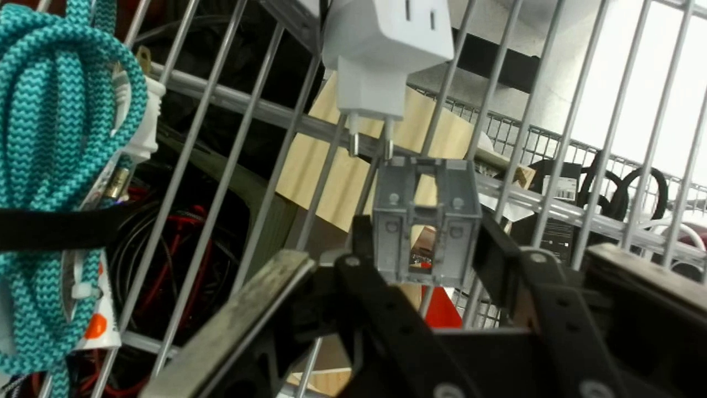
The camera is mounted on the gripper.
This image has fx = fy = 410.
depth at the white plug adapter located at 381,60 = 16.3 centimeters
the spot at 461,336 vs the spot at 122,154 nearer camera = The spot at 461,336
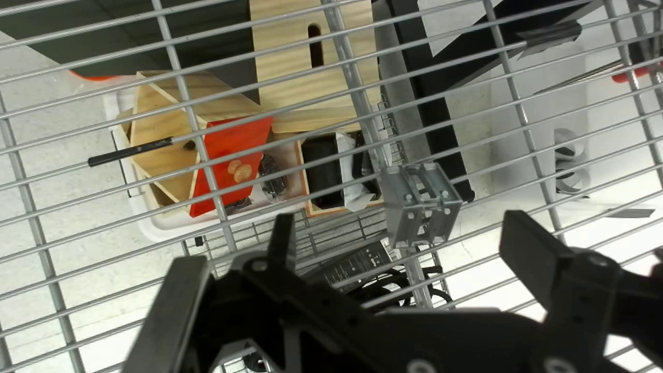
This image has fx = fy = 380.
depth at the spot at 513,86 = 29.8 centimeters
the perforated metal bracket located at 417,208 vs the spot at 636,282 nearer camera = The spot at 636,282
